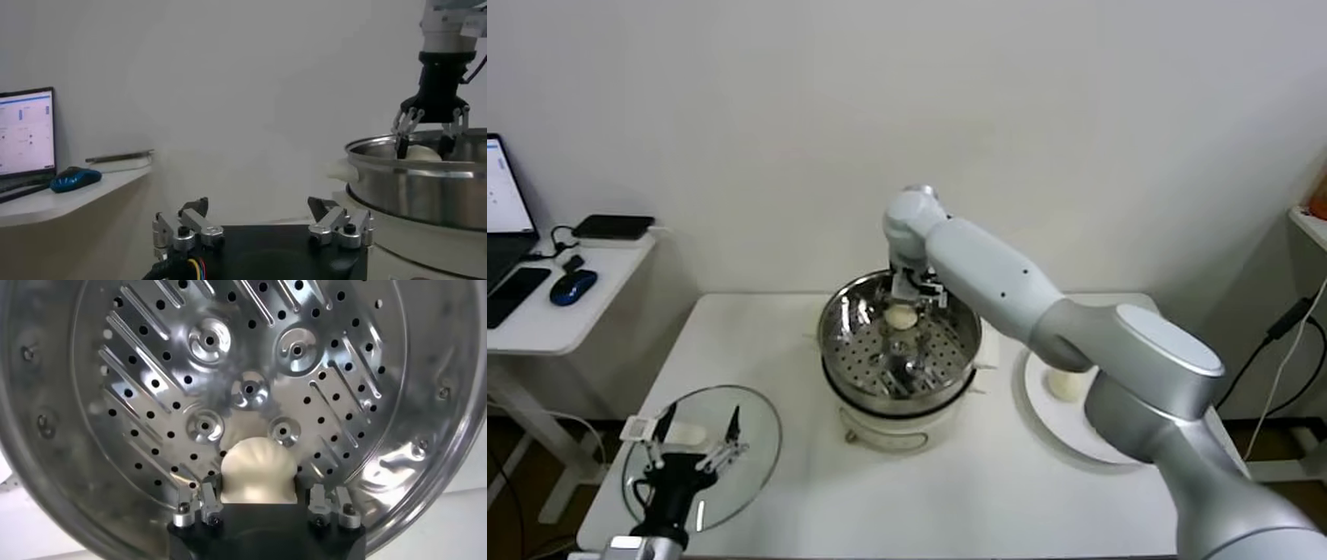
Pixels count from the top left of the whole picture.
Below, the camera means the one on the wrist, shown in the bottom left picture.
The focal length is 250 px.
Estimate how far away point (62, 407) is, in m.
0.183
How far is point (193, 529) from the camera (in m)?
0.135
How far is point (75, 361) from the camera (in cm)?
19.2
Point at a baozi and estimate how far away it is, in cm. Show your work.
Location: (258, 468)
Edges: (221, 470), (296, 470)
Size in pixels = 296 − 221 = 75 px
True size ≈ 6.9 cm
Distance from the camera = focal length × true size ÷ size in pixels = 250 × 6.9 ÷ 75 = 23.0 cm
